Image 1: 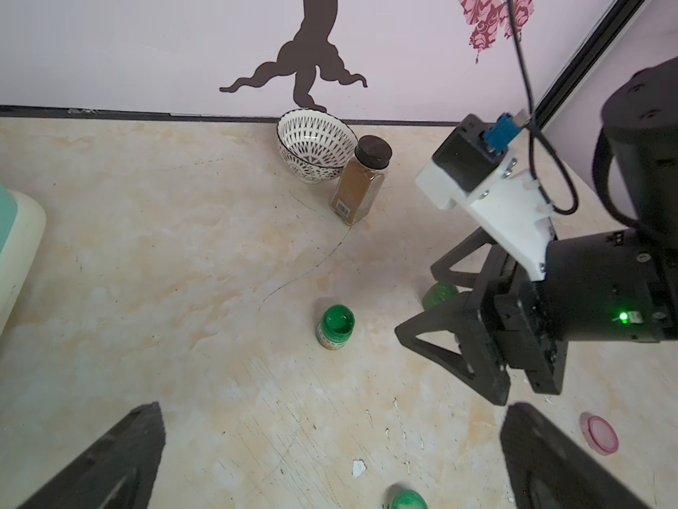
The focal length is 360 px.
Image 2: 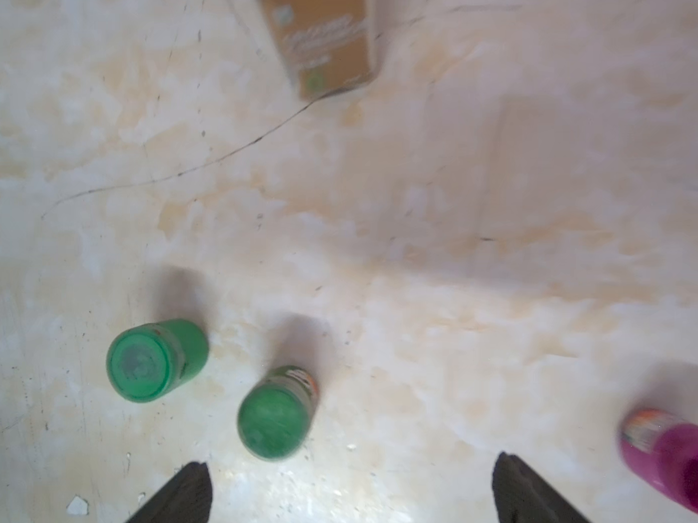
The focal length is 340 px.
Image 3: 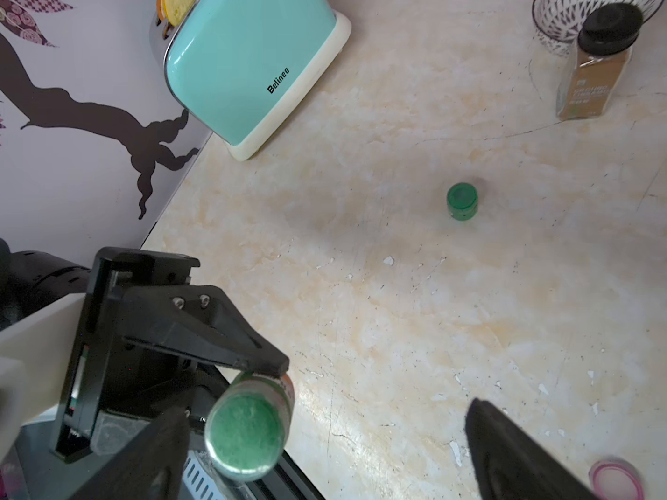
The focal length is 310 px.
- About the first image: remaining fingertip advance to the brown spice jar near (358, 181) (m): 0.339
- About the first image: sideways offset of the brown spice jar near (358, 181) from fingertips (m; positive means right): +0.036
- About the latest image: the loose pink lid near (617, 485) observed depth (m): 0.269
